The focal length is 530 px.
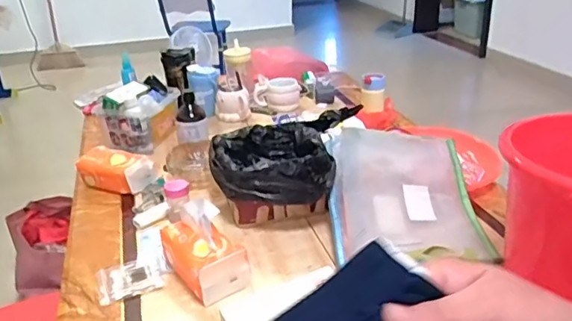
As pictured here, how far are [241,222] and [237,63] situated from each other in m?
0.784

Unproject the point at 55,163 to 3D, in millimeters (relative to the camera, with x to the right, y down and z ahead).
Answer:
(-984, 11, 2272)

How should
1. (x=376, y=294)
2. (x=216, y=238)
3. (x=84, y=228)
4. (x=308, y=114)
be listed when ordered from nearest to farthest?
1. (x=376, y=294)
2. (x=216, y=238)
3. (x=84, y=228)
4. (x=308, y=114)

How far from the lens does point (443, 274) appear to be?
0.304 metres

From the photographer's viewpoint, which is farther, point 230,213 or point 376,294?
point 230,213

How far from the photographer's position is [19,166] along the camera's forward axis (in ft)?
7.954

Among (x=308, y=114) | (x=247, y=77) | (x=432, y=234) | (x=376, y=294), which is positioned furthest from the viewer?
(x=247, y=77)

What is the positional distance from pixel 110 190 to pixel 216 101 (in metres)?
0.465

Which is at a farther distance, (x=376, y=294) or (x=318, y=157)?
(x=318, y=157)

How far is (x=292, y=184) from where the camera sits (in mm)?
952

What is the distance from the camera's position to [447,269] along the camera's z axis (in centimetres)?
30.6

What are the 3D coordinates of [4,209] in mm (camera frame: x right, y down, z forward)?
(-1060, 184, 2006)

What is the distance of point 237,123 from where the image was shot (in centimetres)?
149.1

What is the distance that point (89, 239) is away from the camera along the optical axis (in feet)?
3.303

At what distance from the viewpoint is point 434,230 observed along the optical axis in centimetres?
95.6

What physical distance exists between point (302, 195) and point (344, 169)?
10.9 centimetres

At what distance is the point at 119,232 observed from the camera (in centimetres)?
101.9

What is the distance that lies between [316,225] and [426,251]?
0.755 feet

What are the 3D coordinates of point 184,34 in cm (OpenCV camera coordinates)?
(-33.0, -41.1, 173.7)

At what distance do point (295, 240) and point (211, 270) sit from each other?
0.716 ft

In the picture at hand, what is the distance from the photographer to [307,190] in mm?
952

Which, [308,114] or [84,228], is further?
[308,114]

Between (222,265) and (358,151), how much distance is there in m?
0.403
